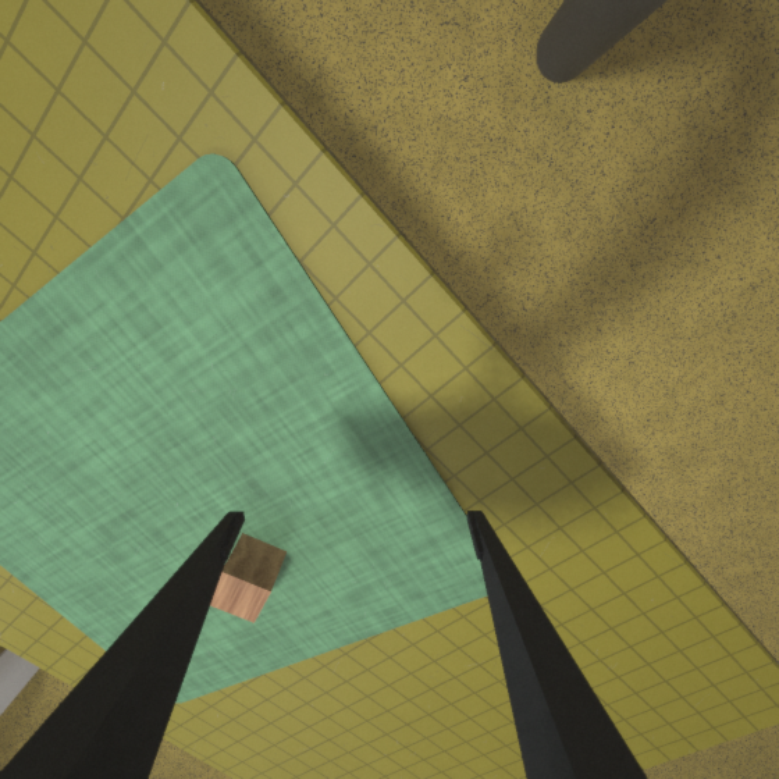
Q: how much distance between gripper fingers and the block @ x=248, y=577
A: The gap from the gripper tips to the block @ x=248, y=577 is around 169mm.
Q: What's the sideways correction so the jaws line up with pixel x=85, y=206?
A: Relative to the jaws, the side-to-side position of pixel x=85, y=206 is 146mm left.
Q: Give the distance from the end effector fingertips to pixel x=192, y=433.
A: Distance from the fingertips to pixel x=192, y=433: 167mm.
Q: how far do the fingers have to go forward to get to pixel x=603, y=469
A: The remaining forward travel before the fingers are even with pixel x=603, y=469 is 100mm.
